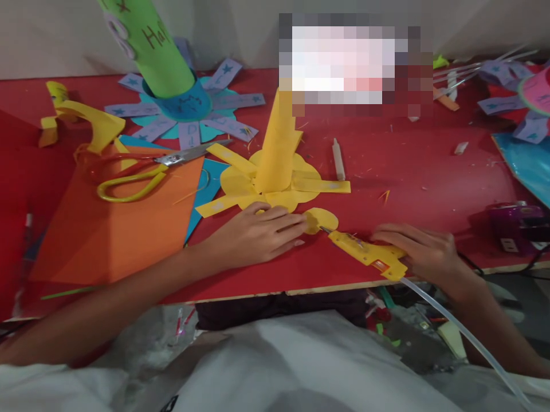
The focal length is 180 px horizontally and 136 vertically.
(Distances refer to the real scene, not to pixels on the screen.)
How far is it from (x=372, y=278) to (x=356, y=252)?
0.09 metres

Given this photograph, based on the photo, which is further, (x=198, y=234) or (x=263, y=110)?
(x=263, y=110)

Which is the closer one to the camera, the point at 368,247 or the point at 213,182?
the point at 368,247

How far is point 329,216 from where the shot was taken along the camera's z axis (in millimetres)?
299

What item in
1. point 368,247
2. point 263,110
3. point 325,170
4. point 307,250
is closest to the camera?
point 368,247

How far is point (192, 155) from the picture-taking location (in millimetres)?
313

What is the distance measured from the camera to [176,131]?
0.33m

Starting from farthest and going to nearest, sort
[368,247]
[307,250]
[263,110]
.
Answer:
[263,110]
[307,250]
[368,247]

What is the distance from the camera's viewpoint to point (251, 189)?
0.991ft

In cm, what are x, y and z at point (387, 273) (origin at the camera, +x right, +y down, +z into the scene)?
(13.5, 10.6, 21.6)

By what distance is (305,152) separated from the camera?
0.33 m

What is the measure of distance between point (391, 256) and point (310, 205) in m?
0.14

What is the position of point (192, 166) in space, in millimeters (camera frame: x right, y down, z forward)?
(-143, -92, 314)

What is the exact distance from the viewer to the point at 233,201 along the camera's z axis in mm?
293

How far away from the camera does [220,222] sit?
29.5 cm

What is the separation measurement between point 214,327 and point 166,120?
21.26 inches

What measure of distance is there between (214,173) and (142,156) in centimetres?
12.8

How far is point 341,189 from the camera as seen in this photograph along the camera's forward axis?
1.030ft

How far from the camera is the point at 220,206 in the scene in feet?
0.94

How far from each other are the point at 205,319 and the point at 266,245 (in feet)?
1.06

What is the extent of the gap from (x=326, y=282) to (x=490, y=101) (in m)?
0.52

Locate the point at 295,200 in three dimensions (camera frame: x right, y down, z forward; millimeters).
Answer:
(33, -14, 302)
